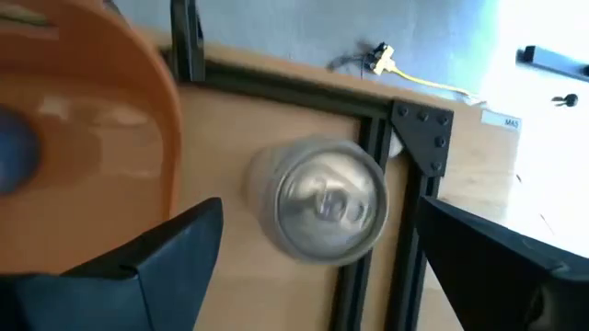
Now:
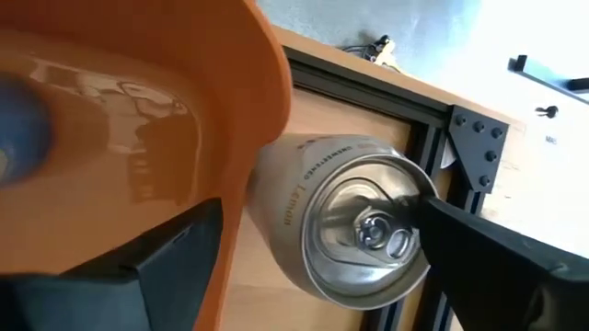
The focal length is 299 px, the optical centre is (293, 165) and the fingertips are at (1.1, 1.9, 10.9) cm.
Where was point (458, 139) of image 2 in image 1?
[403, 128]
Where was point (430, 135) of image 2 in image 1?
[374, 126]
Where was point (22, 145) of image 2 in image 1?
[12, 163]
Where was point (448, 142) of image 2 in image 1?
[394, 131]
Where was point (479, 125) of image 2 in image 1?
[422, 114]
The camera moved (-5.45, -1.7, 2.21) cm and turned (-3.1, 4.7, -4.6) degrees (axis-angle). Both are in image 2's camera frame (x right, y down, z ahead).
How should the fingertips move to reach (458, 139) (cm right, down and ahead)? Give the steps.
Match in image 1: (403, 128)
Lens distortion: small
With the camera's turn undone = (403, 128) rotated by (3.1, -4.7, 4.6) degrees = (380, 121)
Parallax in x = 380 − 458 = -78 px
Pixels from centre = 380 − 293 = 87 px
Depth = (focal length × move right − pixels from centre × move ahead) ÷ parallax = (299 × (-5.45) − 87 × 2.21) ÷ (-78) = (-1629.55 − 192.27) ÷ (-78) = -1821.82 ÷ (-78) = 23.4 cm
Right of the camera ≈ 13.1 cm
Down from the camera ≈ -2.1 cm
Offset = (right, down, depth) − fingertips = (13.1, -2.1, 23.4) − (1.1, 1.9, 10.9) = (12.0, -4.0, 12.5) cm
Would closing now pinch that exact spot? no
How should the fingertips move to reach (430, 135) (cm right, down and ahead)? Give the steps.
Match in image 1: (374, 126)
Lens distortion: small
With the camera's turn undone = (374, 126) rotated by (3.1, -4.7, 4.6) degrees = (352, 116)
Parallax in x = 352 − 430 = -78 px
Pixels from centre = 352 − 293 = 59 px
Depth = (focal length × move right − pixels from centre × move ahead) ÷ parallax = (299 × (-5.45) − 59 × 2.21) ÷ (-78) = (-1629.55 − 130.39) ÷ (-78) = -1759.94 ÷ (-78) = 22.6 cm
Right of the camera = (x − centre x) × depth ÷ focal length = (430 − 293) × 22.6 ÷ 299 = 10.4 cm
Down from the camera = (y − centre y) × depth ÷ focal length = (135 − 165) × 22.6 ÷ 299 = -2.3 cm
Offset = (right, down, depth) − fingertips = (10.4, -2.3, 22.6) − (1.1, 1.9, 10.9) = (9.3, -4.2, 11.7) cm
Would closing now pinch that exact spot? no
